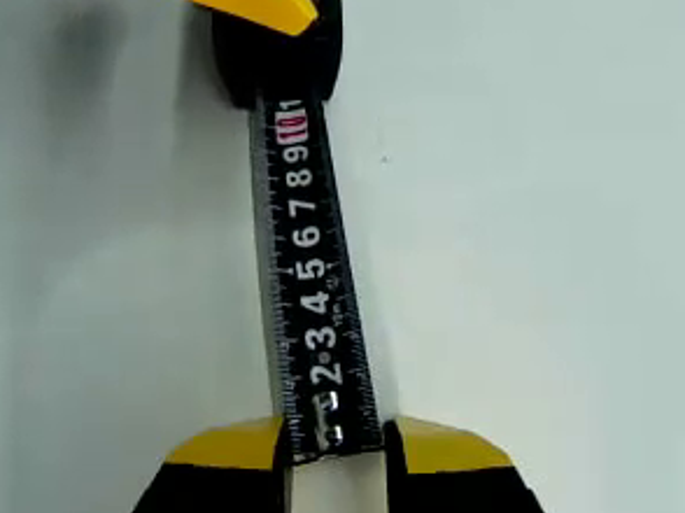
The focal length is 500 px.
Would a ruler show the small tape measure as wider than 1 cm? True or false?

True.

The small tape measure is how far from the camera? A rough figure will do.

Around 12 cm.

